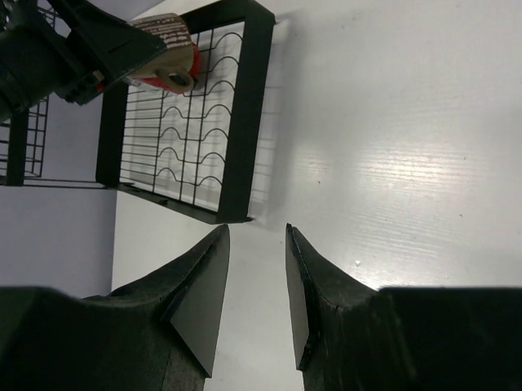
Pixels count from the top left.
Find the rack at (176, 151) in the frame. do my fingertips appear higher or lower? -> lower
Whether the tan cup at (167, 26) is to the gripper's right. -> no
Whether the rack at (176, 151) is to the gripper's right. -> no
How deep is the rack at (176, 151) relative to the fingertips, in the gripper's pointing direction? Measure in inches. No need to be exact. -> 13
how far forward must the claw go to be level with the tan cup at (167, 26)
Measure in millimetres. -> 285
